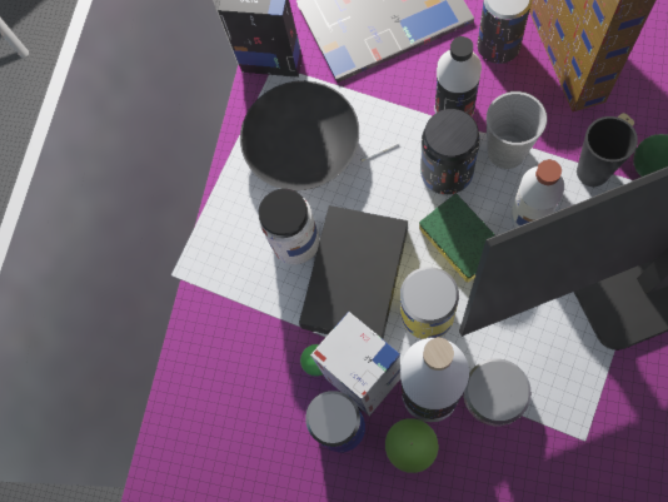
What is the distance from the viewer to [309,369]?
1029 millimetres

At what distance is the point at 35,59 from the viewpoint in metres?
2.224

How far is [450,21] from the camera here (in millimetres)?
1201

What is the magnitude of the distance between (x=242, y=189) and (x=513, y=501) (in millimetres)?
579

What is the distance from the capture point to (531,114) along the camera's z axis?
107.1 centimetres

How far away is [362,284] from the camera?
105.7cm

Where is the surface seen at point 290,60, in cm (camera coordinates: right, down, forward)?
(-6.5, -28.8, 116.3)

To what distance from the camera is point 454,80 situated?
1.041 meters

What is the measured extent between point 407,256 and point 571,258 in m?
0.346

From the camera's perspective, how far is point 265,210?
3.295 feet

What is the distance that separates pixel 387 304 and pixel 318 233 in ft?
0.482

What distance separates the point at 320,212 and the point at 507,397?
0.373 metres

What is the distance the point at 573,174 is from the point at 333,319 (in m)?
0.408

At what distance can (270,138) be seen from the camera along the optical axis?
117.3 centimetres

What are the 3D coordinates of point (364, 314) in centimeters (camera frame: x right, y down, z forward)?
(4.2, 8.7, 104.3)

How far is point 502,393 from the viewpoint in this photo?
39.20 inches

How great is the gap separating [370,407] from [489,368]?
6.46 inches

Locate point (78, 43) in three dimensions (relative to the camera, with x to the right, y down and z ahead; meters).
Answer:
(-0.367, -0.298, 1.096)
